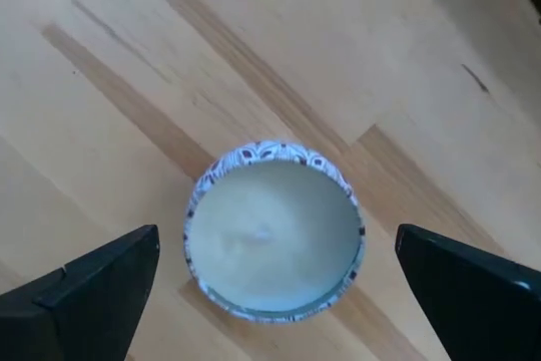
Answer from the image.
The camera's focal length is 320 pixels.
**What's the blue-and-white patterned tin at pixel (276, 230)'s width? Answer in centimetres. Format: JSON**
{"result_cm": 5.9}

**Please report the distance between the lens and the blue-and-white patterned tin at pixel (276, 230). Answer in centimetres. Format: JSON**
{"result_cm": 11.4}

